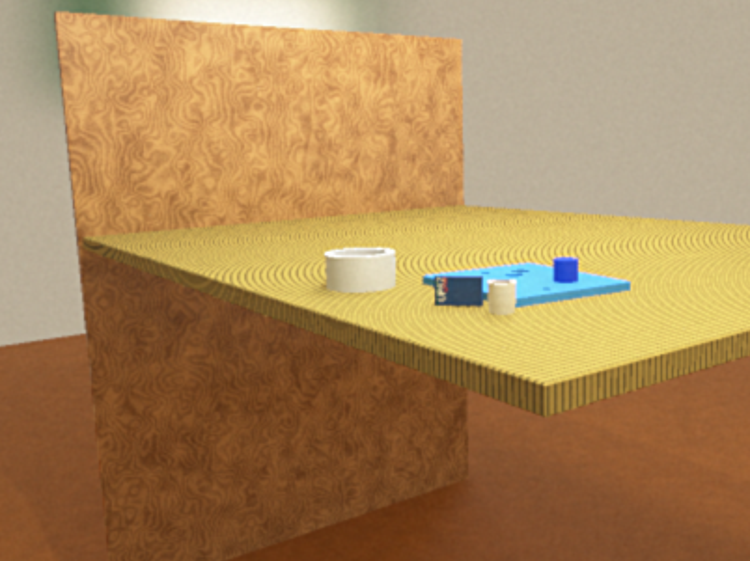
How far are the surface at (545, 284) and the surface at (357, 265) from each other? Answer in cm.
25.1
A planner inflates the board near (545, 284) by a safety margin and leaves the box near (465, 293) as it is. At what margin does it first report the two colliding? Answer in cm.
1.8
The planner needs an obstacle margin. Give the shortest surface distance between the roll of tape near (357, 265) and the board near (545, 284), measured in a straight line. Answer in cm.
3.8
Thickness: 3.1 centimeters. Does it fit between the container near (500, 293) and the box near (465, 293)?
No
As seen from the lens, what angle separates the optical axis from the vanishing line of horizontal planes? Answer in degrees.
10
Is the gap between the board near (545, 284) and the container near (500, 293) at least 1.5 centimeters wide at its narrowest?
No
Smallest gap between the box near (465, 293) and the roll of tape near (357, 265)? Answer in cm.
12.8
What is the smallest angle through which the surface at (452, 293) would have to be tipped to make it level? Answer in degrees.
90
